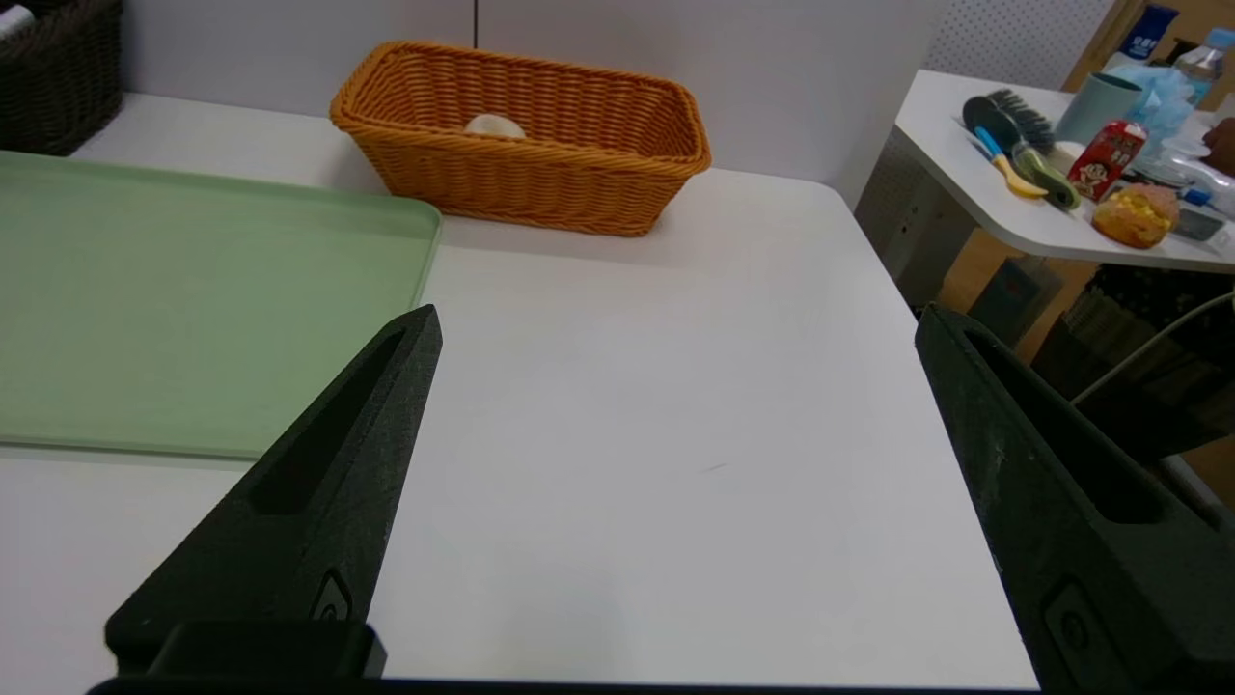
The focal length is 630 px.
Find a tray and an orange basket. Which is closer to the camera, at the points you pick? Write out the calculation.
Tray: pixel (194, 291), depth ≈ 40.7 cm
Orange basket: pixel (540, 174), depth ≈ 48.2 cm
Depths: 40.7 < 48.2
Answer: tray
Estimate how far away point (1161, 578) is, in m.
0.064
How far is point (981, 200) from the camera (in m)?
0.737
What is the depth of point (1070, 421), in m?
0.085
